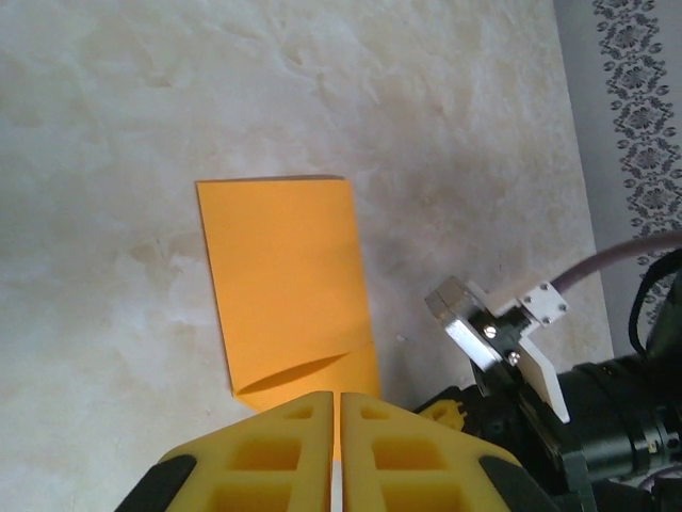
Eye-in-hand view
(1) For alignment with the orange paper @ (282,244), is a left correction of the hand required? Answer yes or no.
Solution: Yes.
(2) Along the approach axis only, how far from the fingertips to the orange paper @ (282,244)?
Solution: ~5.2 in.
